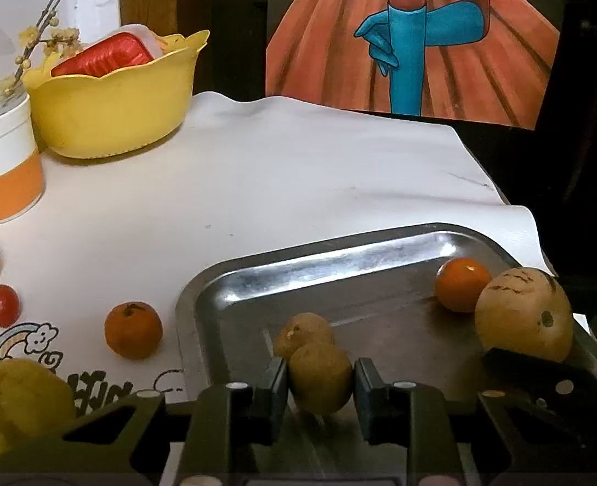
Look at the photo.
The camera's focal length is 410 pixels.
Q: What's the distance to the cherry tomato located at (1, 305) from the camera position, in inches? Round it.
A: 8 inches
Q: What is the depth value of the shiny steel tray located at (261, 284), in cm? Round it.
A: 23 centimetres
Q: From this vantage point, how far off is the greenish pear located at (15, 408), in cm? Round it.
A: 11 centimetres
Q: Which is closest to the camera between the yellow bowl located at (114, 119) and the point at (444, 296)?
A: the point at (444, 296)
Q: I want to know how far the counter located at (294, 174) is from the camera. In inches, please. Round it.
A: 14 inches
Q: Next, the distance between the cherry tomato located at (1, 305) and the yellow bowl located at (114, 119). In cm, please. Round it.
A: 20 centimetres
